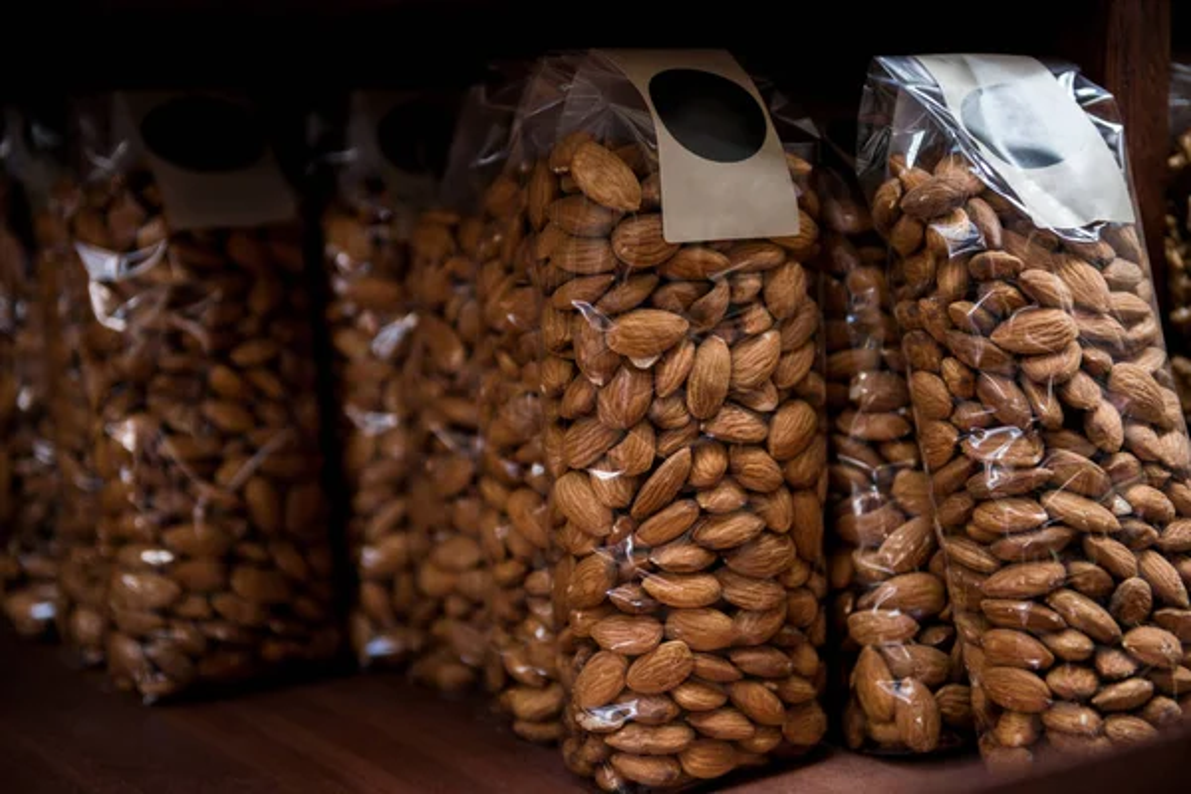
Question: Can you estimate how wide the almond at (1037,332) actually is (millimetres)? Say it as you would aloud.
Answer: Twelve millimetres.

Question: How far away from the viewer does the almond at (1037,332) sit (millimetres)? Say it as you would aloud.
Answer: Five hundred sixty-one millimetres.

Question: Width of the bag of almonds at (199,396) please. (in millimetres) Say it as you would aloud.
Answer: Seventy-one millimetres.

Question: How long is the almond at (1037,332) in reality (millimetres)? Say it as you would aloud.
Answer: Twenty-two millimetres.

Question: Determine whether the pile of almonds at (675,477) is narrower than 36 millimetres.
Answer: Nope.

Question: How long is the pile of almonds at (675,477) (millimetres)? Say it as you would aloud.
Answer: One hundred seventy millimetres.

